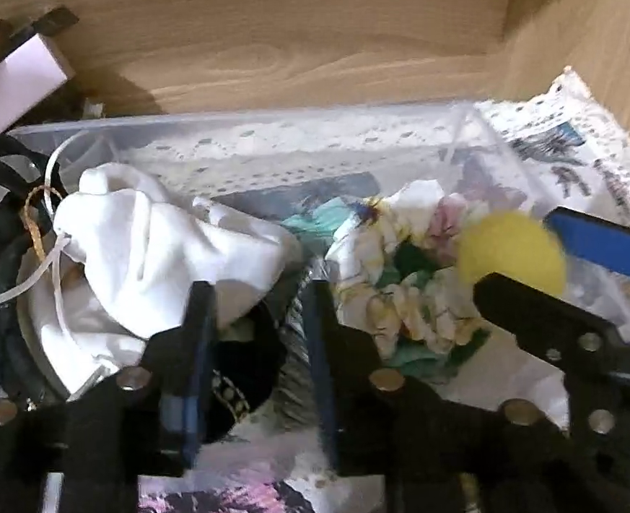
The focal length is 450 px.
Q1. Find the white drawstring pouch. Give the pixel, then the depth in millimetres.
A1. (x=146, y=253), 125 mm

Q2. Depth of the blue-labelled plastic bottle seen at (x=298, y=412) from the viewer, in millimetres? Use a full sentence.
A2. I don't see any blue-labelled plastic bottle in this image.

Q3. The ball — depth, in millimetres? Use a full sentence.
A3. The photo places the ball at a depth of 153 mm.

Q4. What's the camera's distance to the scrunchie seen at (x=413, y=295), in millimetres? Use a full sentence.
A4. The distance from the camera to the scrunchie seen at (x=413, y=295) is 179 mm.

